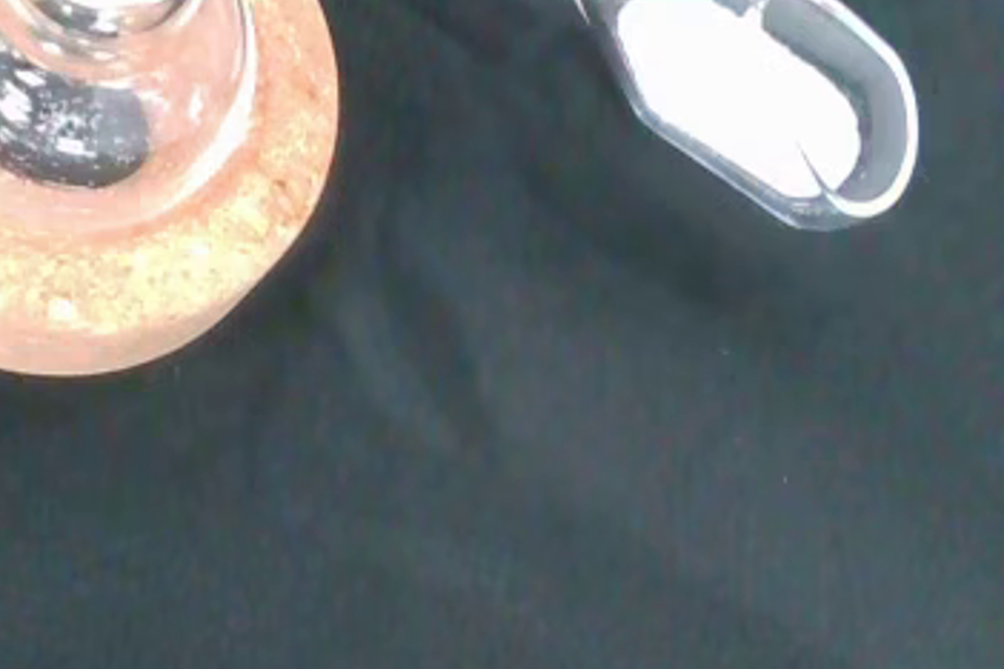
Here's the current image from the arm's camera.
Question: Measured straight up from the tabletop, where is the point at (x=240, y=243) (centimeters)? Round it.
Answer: It's 3 centimetres up.

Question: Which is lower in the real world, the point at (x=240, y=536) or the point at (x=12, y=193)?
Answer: It's the point at (x=240, y=536).

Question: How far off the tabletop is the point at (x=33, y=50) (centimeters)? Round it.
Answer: It's 4 centimetres up.

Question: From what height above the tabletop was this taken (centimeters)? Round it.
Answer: It's 27 centimetres up.

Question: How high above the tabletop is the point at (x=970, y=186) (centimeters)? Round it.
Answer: Its height is 0 centimetres.

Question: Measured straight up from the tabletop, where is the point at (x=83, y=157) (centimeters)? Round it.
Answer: It's 3 centimetres up.

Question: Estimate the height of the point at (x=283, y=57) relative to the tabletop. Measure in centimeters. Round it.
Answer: Its height is 3 centimetres.

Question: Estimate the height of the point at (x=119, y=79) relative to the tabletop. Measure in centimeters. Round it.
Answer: It's 4 centimetres up.

